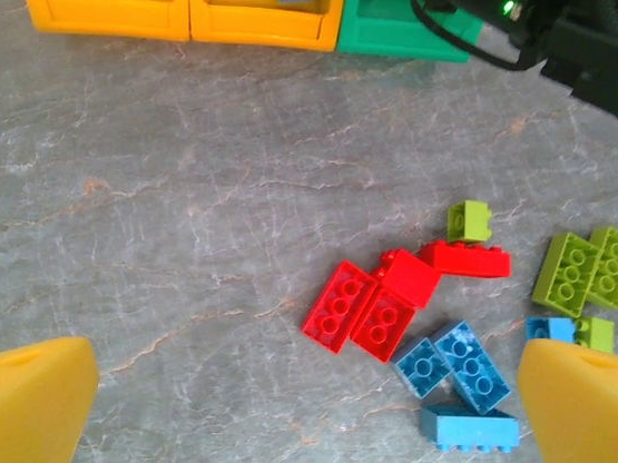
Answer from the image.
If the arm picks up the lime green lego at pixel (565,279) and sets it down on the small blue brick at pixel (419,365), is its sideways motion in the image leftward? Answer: Yes
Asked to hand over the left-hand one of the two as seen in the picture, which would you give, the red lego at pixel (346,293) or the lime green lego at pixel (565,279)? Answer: The red lego
